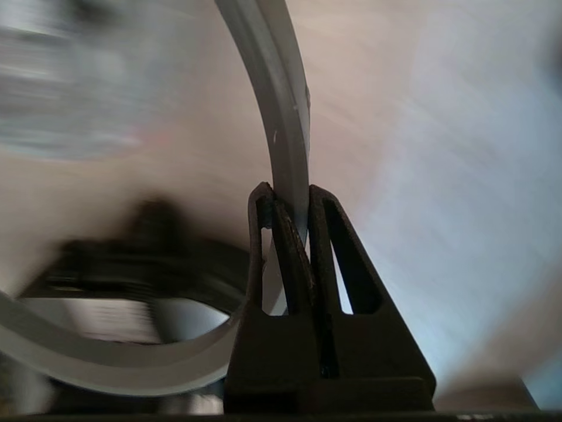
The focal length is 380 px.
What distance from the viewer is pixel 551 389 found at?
0.949 metres

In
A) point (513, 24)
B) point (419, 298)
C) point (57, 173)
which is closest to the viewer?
point (513, 24)

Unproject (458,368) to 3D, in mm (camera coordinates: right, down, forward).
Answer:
(458, 409, 983)

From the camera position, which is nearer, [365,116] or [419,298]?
[365,116]

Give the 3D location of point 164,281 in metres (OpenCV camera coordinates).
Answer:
(-0.159, 0.095, 0.508)

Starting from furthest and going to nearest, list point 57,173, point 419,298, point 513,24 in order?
point 419,298, point 57,173, point 513,24

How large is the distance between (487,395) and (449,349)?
0.577ft

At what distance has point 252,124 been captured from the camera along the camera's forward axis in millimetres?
599

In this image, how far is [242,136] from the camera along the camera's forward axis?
613 mm

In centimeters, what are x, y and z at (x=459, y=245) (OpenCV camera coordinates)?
(35.0, 6.7, 74.9)

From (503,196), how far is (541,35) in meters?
0.269

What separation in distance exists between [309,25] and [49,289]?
498mm

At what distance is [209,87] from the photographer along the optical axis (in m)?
0.564

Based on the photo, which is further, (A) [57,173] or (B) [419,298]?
(B) [419,298]

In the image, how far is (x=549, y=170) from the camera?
653 mm

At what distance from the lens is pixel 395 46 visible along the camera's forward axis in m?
0.534

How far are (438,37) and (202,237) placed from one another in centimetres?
51.7

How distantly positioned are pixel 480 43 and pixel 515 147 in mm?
194

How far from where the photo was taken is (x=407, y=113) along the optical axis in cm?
59.2

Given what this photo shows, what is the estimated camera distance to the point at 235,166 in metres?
0.646

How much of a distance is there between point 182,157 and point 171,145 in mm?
27

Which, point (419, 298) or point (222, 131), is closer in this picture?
point (222, 131)

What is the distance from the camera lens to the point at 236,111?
58.7cm
